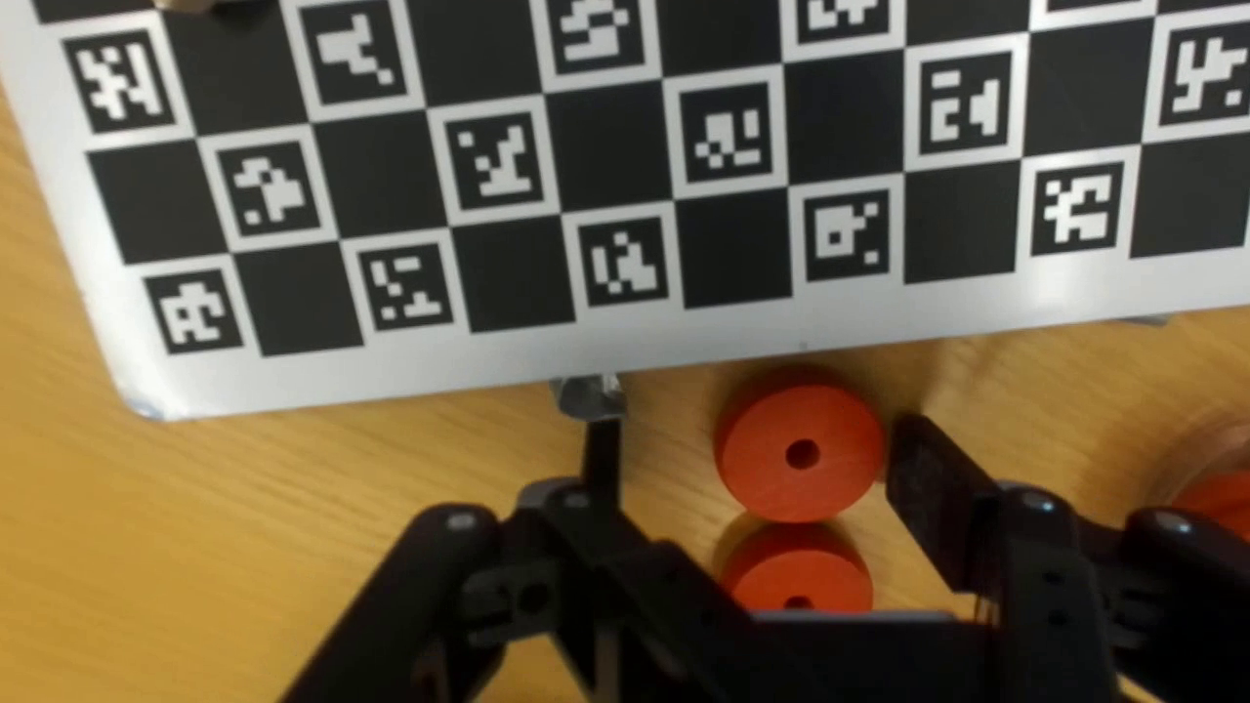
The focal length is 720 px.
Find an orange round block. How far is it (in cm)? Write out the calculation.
Position in the image: (796, 569)
Edge pixels: (726, 565), (868, 570)
Size in the image = √((868 - 726)² + (570 - 565)²) = 142 px
Physical size ≈ 3.3 cm
Distance from the camera = focal length · physical size / size in the image = 720 · 3.3 / 142 = 16.7 cm
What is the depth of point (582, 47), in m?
0.118
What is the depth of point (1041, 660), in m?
0.078
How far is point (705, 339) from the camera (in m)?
0.134
